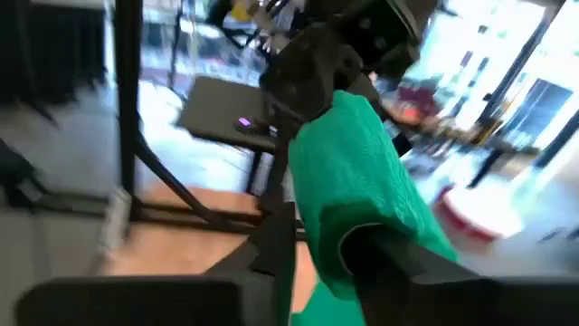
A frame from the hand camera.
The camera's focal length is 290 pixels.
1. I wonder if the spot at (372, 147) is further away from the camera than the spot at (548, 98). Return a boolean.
false
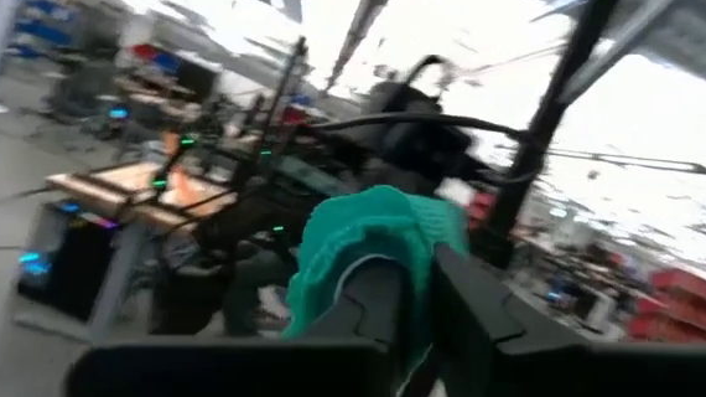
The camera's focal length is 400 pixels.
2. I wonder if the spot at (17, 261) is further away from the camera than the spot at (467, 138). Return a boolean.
true
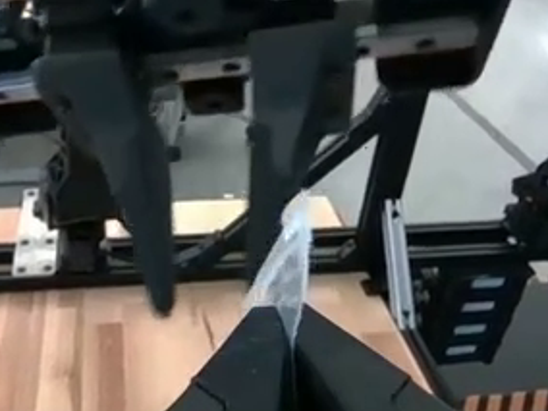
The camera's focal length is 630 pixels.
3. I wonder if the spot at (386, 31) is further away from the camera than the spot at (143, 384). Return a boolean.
false
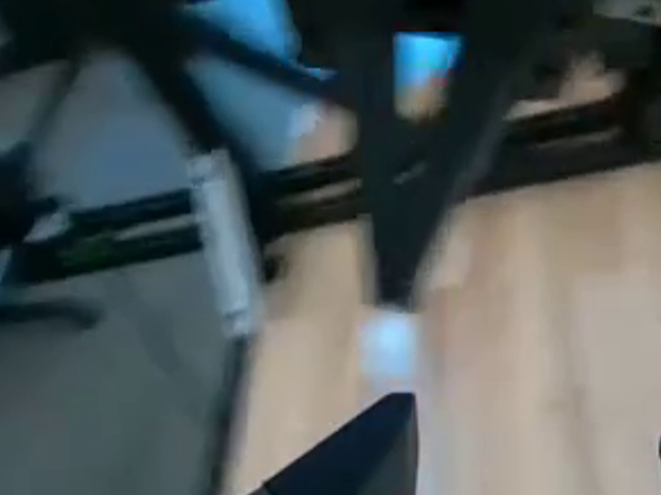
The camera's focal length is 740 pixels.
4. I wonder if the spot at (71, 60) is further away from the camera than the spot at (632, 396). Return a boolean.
true
